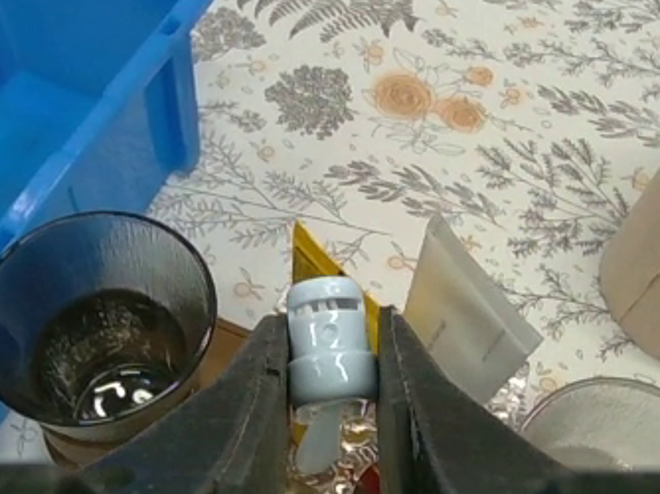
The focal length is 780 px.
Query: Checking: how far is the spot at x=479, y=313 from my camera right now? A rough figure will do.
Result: Roughly 22 centimeters
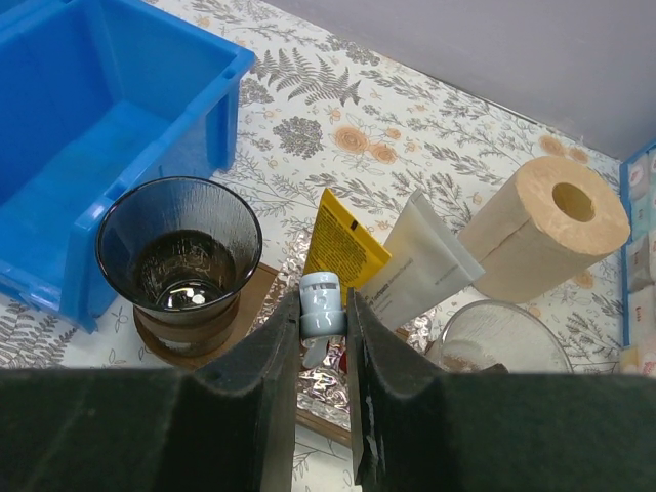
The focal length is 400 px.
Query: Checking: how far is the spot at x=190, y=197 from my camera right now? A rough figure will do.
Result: Roughly 24 centimeters
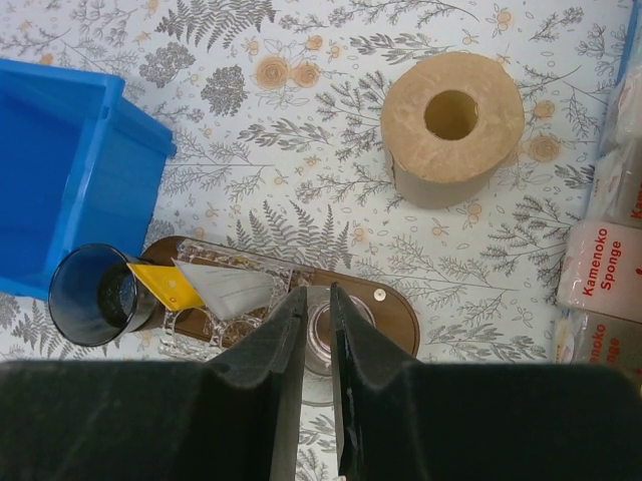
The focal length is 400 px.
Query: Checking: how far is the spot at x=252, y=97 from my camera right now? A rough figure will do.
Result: Roughly 45 centimeters
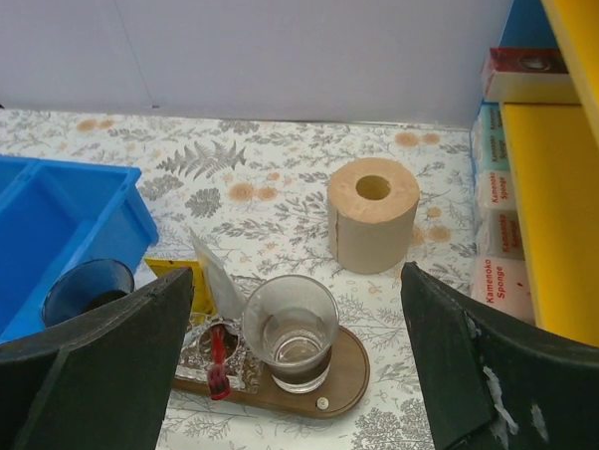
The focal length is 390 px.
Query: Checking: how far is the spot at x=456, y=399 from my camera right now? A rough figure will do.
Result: Roughly 10 centimeters
